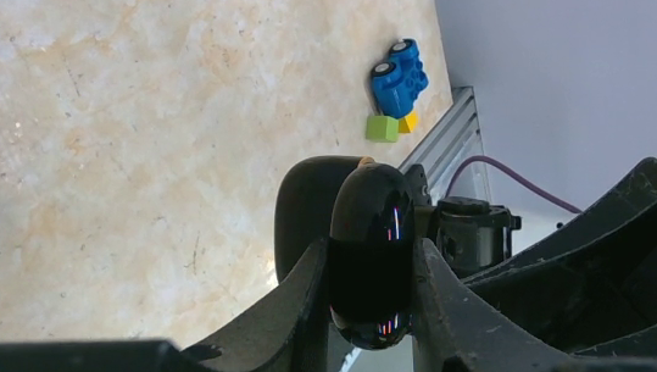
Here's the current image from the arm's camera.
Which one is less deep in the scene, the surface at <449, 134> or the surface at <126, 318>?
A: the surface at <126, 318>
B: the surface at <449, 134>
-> A
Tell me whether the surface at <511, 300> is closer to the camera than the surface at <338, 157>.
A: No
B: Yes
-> A
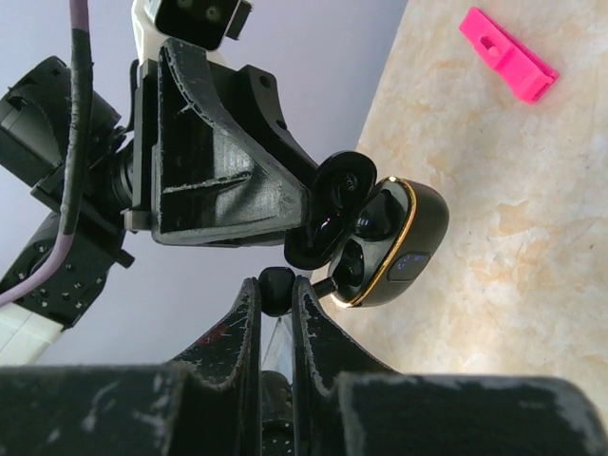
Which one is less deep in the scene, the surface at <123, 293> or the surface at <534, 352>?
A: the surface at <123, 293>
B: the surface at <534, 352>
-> B
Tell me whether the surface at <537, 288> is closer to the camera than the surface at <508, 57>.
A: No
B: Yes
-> B
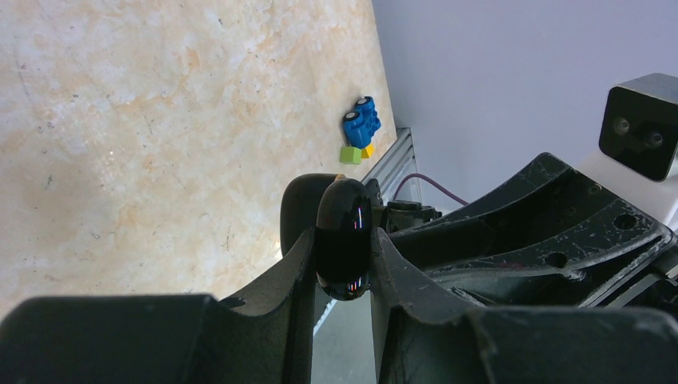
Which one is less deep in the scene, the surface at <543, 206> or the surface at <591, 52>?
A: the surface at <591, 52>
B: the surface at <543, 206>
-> B
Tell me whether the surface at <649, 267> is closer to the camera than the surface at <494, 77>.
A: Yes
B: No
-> A
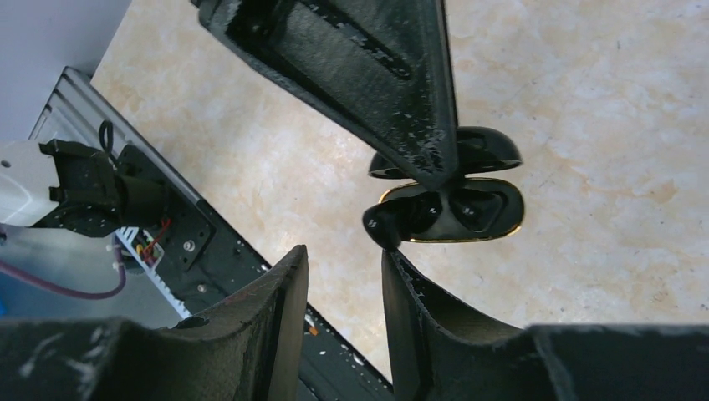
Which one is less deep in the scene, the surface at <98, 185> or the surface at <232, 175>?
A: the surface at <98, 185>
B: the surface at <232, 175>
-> A
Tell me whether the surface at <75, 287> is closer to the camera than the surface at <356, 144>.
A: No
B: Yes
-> A
